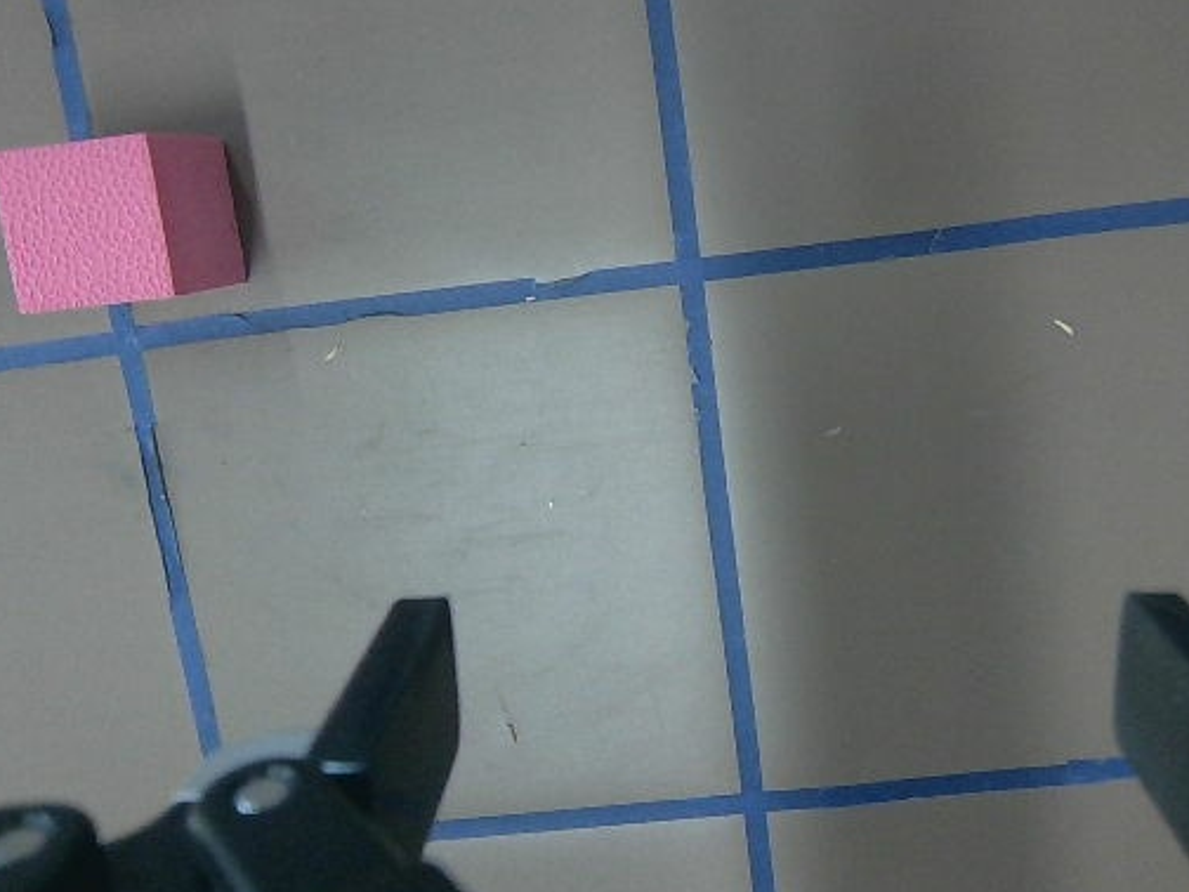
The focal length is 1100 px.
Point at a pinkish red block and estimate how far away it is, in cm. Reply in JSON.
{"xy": [116, 220], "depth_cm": 39.2}
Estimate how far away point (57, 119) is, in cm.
44.7
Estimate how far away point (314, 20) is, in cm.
43.6
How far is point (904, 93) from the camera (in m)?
0.43
